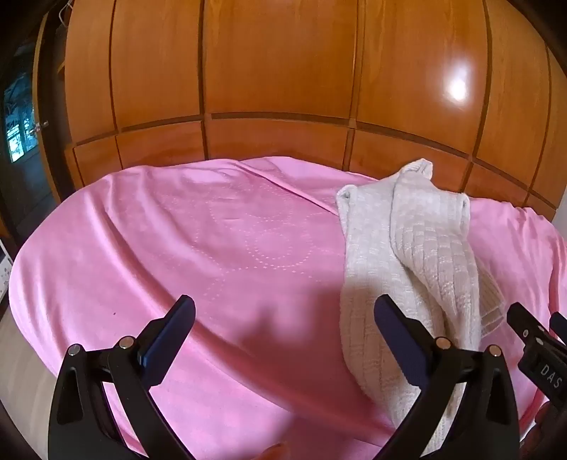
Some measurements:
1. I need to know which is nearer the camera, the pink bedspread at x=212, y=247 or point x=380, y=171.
The pink bedspread at x=212, y=247
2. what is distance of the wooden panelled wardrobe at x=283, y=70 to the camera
Around 43.4 centimeters
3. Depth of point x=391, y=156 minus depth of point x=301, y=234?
Around 18.1 centimeters
